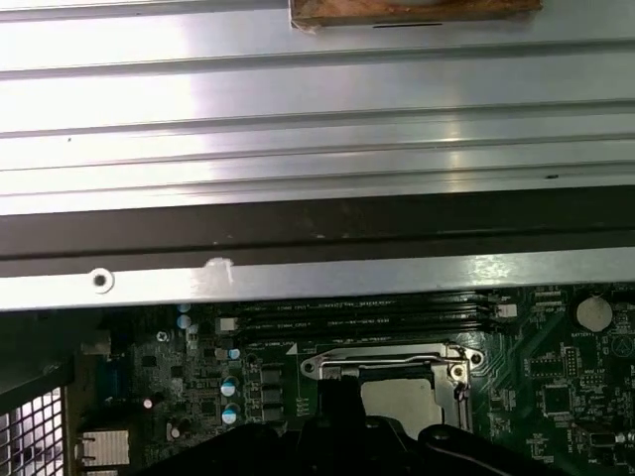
Operator: Distance between the cover at pixel (387, 355) and the surface at (502, 35) please
Robot: ~21.4 cm
Operator: Depth check: which is nearer the camera, the surface at (488, 294) or the surface at (502, 35)?
Robot: the surface at (488, 294)
Operator: Tell me the distance between the camera and the cover at pixel (387, 355).
Robot: ~21.9 cm
Operator: please estimate depth for the surface at (605, 83)
Robot: ~25.1 cm
Operator: Compute the depth of the surface at (574, 31) in camera coordinates.
Robot: ~25.0 cm
Operator: From the camera, how far is the surface at (172, 307)?
Robot: ~22.2 cm
